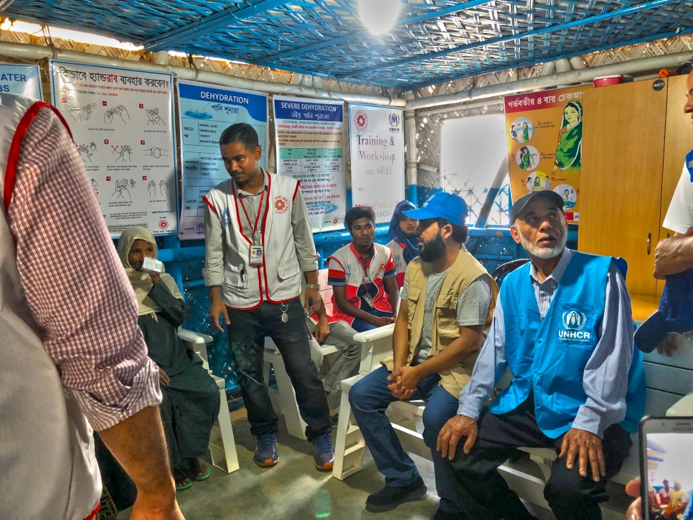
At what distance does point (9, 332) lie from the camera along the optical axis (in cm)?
78

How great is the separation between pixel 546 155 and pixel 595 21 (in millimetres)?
1344

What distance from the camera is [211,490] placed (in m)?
2.93

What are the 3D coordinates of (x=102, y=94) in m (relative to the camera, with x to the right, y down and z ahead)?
(-1.52, -1.03, 3.23)

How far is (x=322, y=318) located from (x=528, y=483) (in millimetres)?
1661

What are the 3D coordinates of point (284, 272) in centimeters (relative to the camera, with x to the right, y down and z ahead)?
(-38, 8, 319)

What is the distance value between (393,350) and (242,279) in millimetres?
1003

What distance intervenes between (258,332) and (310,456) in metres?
0.85

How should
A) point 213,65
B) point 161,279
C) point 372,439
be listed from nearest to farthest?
point 372,439 → point 161,279 → point 213,65

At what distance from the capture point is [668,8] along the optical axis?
303 centimetres

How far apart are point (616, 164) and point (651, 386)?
193 centimetres

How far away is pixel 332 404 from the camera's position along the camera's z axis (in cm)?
400

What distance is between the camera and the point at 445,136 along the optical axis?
17.3 feet

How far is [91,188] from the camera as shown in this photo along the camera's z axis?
2.85 ft

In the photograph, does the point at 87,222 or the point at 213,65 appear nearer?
the point at 87,222

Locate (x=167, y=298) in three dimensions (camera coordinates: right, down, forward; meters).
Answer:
(-1.06, 0.23, 3.05)

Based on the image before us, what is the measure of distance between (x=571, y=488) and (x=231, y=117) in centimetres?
326

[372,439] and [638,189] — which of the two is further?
[638,189]

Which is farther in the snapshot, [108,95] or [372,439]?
[108,95]

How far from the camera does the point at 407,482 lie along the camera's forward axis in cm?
268

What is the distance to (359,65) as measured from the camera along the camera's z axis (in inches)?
167

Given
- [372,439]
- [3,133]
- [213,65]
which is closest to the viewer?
[3,133]

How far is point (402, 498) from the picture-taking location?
8.81 feet
